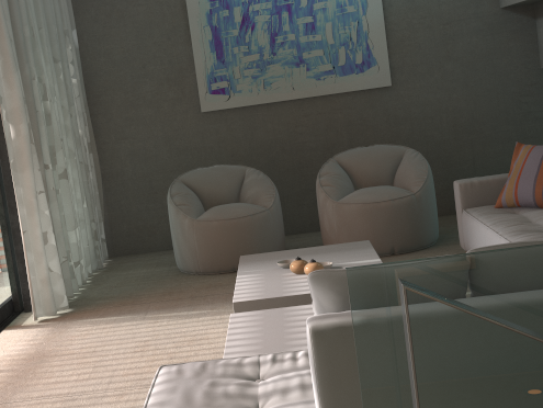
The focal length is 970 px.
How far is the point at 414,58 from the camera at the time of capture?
8800mm

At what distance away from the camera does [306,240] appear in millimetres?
8591

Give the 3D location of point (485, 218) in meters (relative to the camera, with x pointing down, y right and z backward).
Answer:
(0.09, 1.32, -6.18)

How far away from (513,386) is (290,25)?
6.68 metres

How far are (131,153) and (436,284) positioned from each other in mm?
6802

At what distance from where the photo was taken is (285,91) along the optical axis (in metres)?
8.81

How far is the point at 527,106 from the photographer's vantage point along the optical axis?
8857 mm

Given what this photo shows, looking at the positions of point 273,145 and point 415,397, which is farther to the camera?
point 273,145

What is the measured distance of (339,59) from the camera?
8768 millimetres

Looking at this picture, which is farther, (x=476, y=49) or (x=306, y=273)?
(x=476, y=49)

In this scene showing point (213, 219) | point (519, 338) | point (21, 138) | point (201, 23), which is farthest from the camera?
point (201, 23)

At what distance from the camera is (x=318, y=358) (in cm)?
279

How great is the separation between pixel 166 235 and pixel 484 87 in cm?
316

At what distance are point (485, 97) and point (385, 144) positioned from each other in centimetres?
127

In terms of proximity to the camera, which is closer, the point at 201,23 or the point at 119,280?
the point at 119,280

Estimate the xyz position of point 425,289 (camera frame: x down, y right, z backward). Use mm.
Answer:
(186, 334, -2167)

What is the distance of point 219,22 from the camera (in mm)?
8727

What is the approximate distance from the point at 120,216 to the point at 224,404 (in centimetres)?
588

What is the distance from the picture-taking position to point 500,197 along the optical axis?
6.46m

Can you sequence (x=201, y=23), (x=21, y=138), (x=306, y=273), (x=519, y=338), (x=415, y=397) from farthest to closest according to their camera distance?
(x=201, y=23)
(x=21, y=138)
(x=306, y=273)
(x=519, y=338)
(x=415, y=397)

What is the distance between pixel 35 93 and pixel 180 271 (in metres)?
1.91

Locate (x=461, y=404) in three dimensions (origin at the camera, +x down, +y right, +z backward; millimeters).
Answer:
(481, 453, -2383)

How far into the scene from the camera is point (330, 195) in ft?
25.0
